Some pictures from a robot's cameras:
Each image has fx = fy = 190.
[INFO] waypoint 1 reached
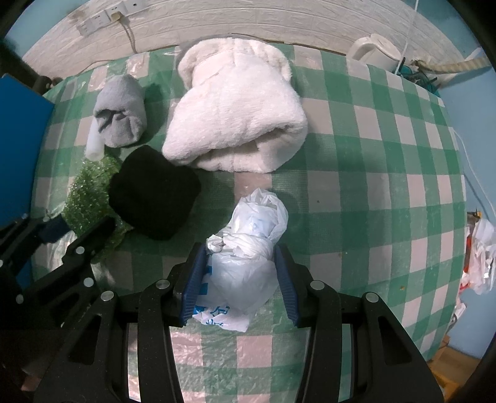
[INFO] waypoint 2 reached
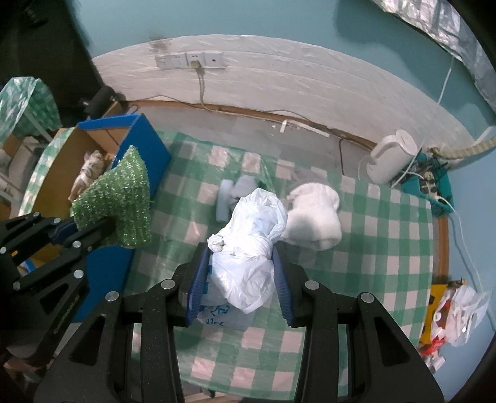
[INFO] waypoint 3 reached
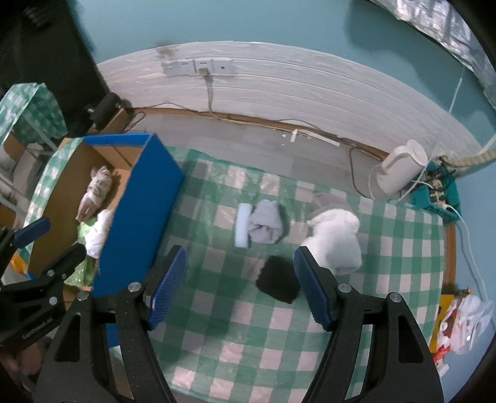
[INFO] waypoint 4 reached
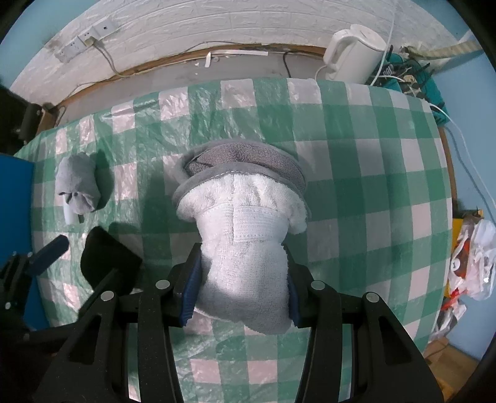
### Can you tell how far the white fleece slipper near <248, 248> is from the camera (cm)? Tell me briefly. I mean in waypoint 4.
9 centimeters from the camera.

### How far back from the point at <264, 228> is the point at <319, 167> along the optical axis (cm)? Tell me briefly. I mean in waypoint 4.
6 centimeters more distance.

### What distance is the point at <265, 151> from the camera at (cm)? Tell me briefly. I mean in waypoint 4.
Estimated at 11 centimeters.

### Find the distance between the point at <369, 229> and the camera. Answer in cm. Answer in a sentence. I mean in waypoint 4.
That's 14 centimeters.

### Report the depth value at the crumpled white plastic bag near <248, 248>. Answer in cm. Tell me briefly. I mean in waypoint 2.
Looks like 11 centimeters.

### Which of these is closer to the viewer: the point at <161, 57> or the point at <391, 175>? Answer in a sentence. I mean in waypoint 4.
Pretty sure it's the point at <391, 175>.

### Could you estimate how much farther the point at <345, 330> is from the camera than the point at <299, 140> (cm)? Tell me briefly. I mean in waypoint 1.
Around 3 centimeters deeper.

